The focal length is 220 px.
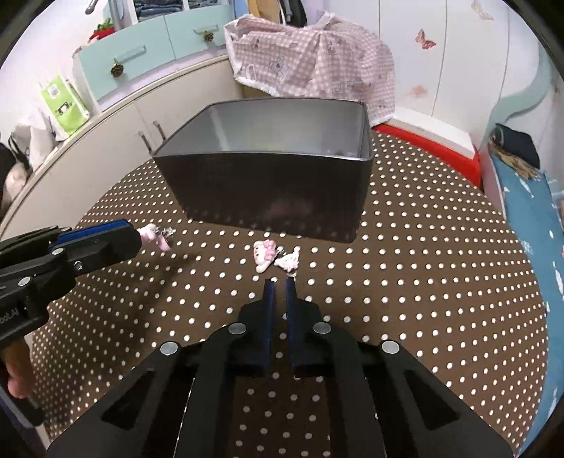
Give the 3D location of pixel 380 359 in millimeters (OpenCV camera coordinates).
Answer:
(36, 43, 61)

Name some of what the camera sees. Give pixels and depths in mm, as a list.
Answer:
- red-and-white box [440, 148]: 816 mm

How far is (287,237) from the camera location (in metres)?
0.16

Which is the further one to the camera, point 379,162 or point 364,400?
point 379,162

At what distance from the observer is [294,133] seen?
18.8 centimetres

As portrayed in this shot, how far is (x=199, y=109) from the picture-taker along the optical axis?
76.0 cm

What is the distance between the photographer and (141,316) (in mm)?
130

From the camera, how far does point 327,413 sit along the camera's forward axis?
8.5cm

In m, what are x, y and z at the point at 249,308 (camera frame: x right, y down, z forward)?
(-0.012, 0.032, 0.092)

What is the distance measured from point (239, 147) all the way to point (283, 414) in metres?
0.23

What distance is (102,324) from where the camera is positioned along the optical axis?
0.13 metres

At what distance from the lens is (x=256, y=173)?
0.390 ft

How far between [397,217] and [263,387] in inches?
6.02

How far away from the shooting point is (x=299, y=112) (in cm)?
16.8

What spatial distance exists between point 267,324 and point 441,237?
0.15m

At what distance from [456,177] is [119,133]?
87.6 cm

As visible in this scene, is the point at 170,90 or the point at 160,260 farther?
the point at 170,90

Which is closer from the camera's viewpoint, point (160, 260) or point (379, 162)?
point (160, 260)
